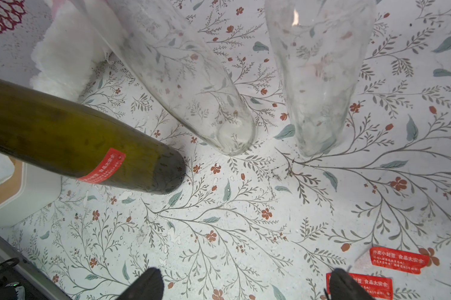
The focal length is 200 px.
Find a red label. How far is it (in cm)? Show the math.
Location: (114, 157)
Endpoints: (89, 182), (121, 152)
Apparent size = sqrt((121 - 89)**2 + (182 - 152)**2) = 44 px
Physical size ~ 4.6 cm
Distance = focal length * physical size / apparent size = 200 * 4.6 / 44 = 20.9 cm
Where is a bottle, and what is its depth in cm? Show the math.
Location: (51, 132)
Endpoints: (55, 172), (78, 104)
Apparent size = sqrt((78 - 55)**2 + (172 - 104)**2) = 72 px
Physical size ~ 6.6 cm
Distance = focal length * physical size / apparent size = 200 * 6.6 / 72 = 18.3 cm
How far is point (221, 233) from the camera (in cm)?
29.7
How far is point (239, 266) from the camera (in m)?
0.277
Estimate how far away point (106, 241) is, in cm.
36.1
